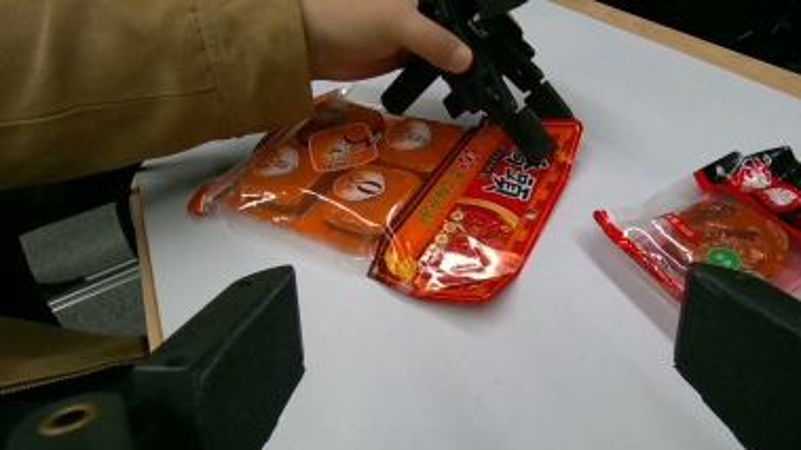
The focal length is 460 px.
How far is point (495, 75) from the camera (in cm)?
31.2
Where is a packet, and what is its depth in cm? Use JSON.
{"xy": [413, 191], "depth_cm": 32.4}
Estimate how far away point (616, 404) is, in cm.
22.1
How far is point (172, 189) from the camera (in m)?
0.382
